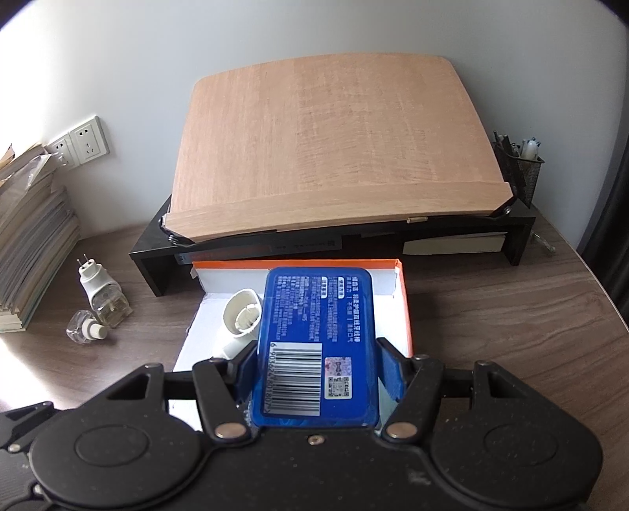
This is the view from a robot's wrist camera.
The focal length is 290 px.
<question>ok so the point at (352, 424) and the point at (177, 341), which one is further away from the camera in this shot
Tell me briefly.</question>
<answer>The point at (177, 341) is further.</answer>
<question>ok so the point at (132, 342) and the point at (481, 110), which one is further away from the camera in this shot
Tell me briefly.</question>
<answer>The point at (481, 110) is further.</answer>
<question>ok so the point at (282, 263) and the point at (78, 202), which one is further away from the camera in this shot
Tell me briefly.</question>
<answer>The point at (78, 202) is further.</answer>
<question>Can you measure the point at (481, 110) to the point at (282, 263)? Tell me briefly.</question>
<answer>About 0.422 meters, straight-line.</answer>
<question>Range to the point at (290, 90)? Tell me briefly.</question>
<answer>Somewhere near 0.329 meters.</answer>
